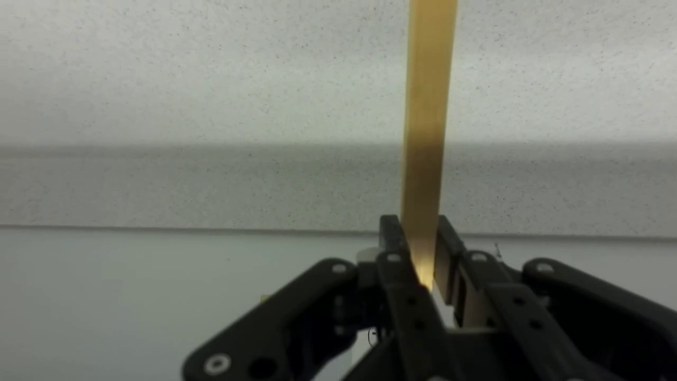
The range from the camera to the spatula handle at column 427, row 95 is 13.1 centimetres.
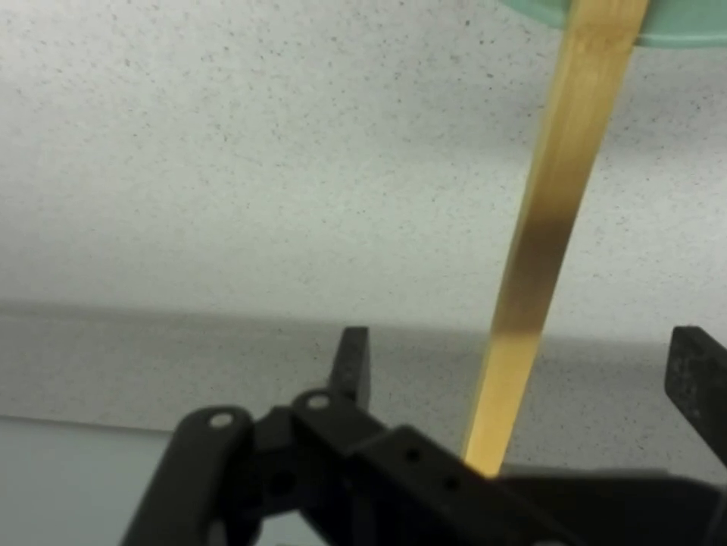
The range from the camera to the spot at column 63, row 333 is 59.4 centimetres.
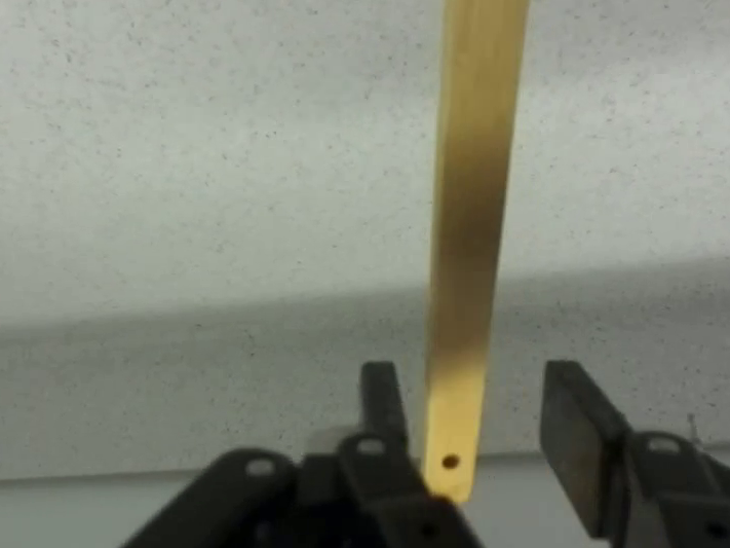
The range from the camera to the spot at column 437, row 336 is 14.7 centimetres.
